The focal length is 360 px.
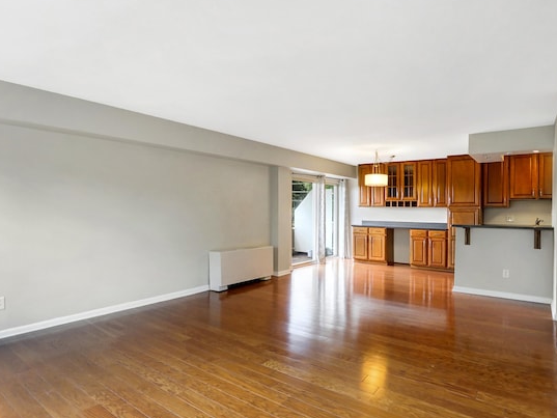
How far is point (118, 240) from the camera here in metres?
4.45

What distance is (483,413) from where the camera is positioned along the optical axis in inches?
91.5

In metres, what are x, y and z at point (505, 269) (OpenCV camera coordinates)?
(3.34, 0.89, 5.33)

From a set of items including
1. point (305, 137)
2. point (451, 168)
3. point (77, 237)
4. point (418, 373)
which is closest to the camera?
point (418, 373)

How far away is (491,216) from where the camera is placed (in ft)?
24.0

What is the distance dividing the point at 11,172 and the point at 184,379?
2.68 m

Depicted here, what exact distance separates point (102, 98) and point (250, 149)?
102 inches

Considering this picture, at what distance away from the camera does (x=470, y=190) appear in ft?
23.7

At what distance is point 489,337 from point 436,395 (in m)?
1.54

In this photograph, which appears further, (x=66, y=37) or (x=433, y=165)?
(x=433, y=165)

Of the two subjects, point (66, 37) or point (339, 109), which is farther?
point (339, 109)

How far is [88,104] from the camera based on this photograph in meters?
3.74

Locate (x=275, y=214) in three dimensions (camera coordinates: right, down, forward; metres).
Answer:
(-0.06, 0.10, 6.87)

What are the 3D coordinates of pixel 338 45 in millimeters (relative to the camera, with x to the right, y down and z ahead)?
(417, -1141, 2472)

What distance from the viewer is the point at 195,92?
3486 mm

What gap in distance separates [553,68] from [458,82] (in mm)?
677

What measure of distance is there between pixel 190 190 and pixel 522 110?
4384 millimetres

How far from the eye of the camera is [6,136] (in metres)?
3.46

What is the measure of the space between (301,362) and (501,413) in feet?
4.71

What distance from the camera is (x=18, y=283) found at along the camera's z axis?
11.7ft

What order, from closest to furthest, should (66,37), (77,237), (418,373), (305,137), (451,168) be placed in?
(66,37) → (418,373) → (77,237) → (305,137) → (451,168)

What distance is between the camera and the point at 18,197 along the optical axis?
3.54 m

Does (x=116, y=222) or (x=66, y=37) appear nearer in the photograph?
(x=66, y=37)
